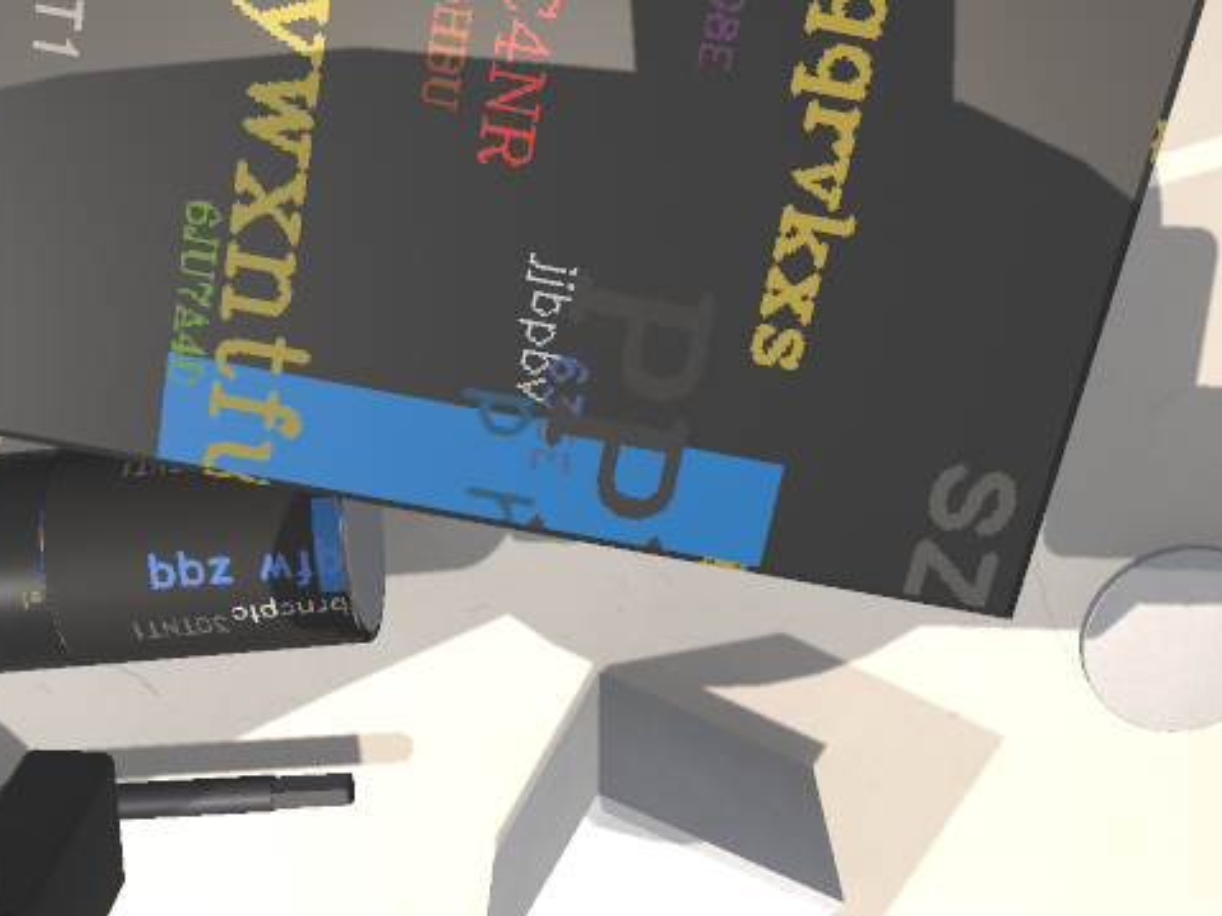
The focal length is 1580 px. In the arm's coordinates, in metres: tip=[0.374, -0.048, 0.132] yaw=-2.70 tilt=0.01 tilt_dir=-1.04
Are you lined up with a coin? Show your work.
Coin: at (1182, 639)
Going straight down, the gripper lands at: (664, 579)
Error right in the image: about 0.066 m
Error up in the image: about -0.005 m
Image right, in the arm's axes = (cos(yaw), sin(yaw)) = (cos(-2.70), sin(-2.70)) = (-0.904, -0.427)
Image up, in the arm's axes = (-sin(yaw), cos(yaw)) = (0.427, -0.904)
Move = error right * image right + error up * image up = 0.066 * (-0.904, -0.427) + (-0.005) * (0.427, -0.904) = (-0.062, -0.024) m
Goal = tip + move = (0.374, -0.048) + (-0.062, -0.024) = (0.312, -0.072) m
Length of the move = sqrt((-0.062)^2 + (-0.024)^2) = 0.066 m
Lined up (within 0.02 m)? 0.066 >= 0.02, so no
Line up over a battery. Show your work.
Battery: at (128, 565)
Going straight down, the gripper lands at: (664, 579)
Error right in the image: about -0.060 m
Error up in the image: about 0.012 m
Image right, in the arm's axes = (cos(yaw), sin(yaw)) = (cos(-2.70), sin(-2.70)) = (-0.904, -0.427)
Image up, in the arm's axes = (-sin(yaw), cos(yaw)) = (0.427, -0.904)
Move = error right * image right + error up * image up = -0.060 * (-0.904, -0.427) + 0.012 * (0.427, -0.904) = (0.059, 0.015) m
Goal = tip + move = (0.374, -0.048) + (0.059, 0.015) = (0.433, -0.033) m
Length of the move = sqrt(0.059^2 + 0.015^2) = 0.061 m
Lined up to begin with (within 0.02 m)? 0.061 >= 0.02, so no
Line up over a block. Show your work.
Block: at (664, 822)
Going straight down, the gripper lands at: (664, 579)
Error right in the image: about 0.000 m
Error up in the image: about -0.016 m
Image right, in the arm's axes = (cos(yaw), sin(yaw)) = (cos(-2.70), sin(-2.70)) = (-0.904, -0.427)
Image up, in the arm's axes = (-sin(yaw), cos(yaw)) = (0.427, -0.904)
Move = error right * image right + error up * image up = 0.000 * (-0.904, -0.427) + (-0.016) * (0.427, -0.904) = (-0.007, 0.014) m
Goal = tip + move = (0.374, -0.048) + (-0.007, 0.014) = (0.367, -0.034) m
Length of the move = sqrt((-0.007)^2 + 0.014^2) = 0.016 m
Lined up to begin with (within 0.02 m)? 0.016 < 0.02, so yes
